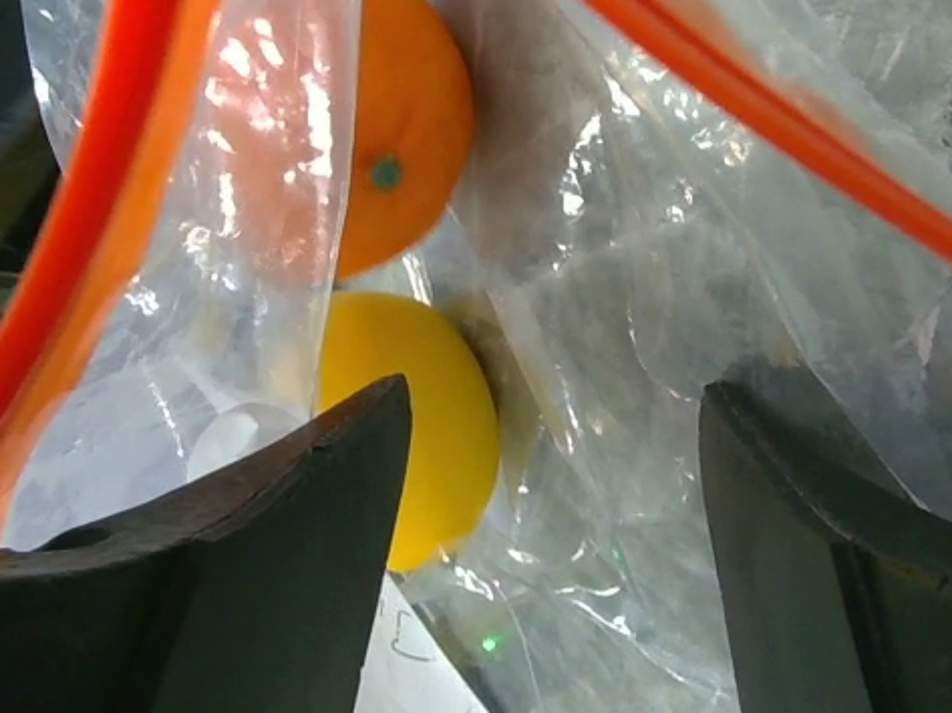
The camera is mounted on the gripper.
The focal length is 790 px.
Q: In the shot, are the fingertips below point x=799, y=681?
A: no
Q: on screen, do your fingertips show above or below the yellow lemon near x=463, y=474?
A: above
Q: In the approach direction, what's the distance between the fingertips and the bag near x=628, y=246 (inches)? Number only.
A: 1.1
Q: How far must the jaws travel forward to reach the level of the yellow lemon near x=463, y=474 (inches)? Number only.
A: 0.8
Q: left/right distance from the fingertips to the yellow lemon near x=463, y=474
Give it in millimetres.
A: left by 26
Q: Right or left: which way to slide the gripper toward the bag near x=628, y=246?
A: right
